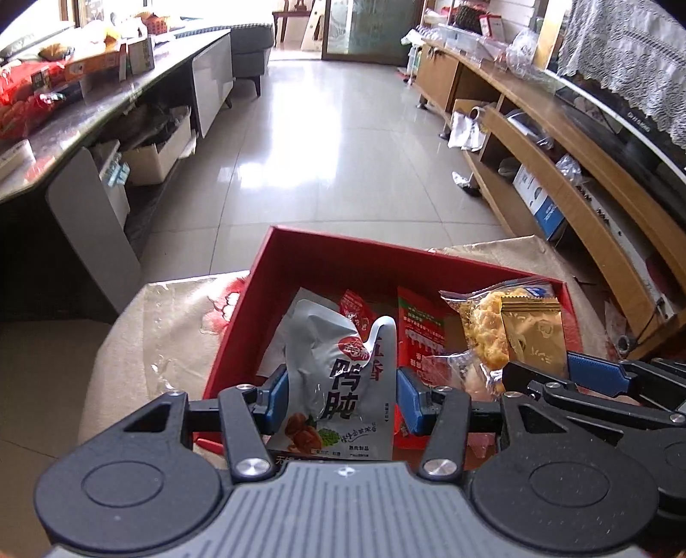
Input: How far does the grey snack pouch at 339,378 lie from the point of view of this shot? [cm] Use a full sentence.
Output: From where the picture was taken, the grey snack pouch at 339,378 is about 13.6 centimeters away.
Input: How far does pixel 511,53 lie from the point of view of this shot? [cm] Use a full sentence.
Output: From where the picture was taken, pixel 511,53 is about 67.0 centimeters away.
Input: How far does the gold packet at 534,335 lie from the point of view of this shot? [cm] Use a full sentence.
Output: From where the picture was taken, the gold packet at 534,335 is about 15.5 centimeters away.
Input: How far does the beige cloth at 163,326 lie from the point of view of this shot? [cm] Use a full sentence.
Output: From where the picture was taken, the beige cloth at 163,326 is about 26.1 centimeters away.
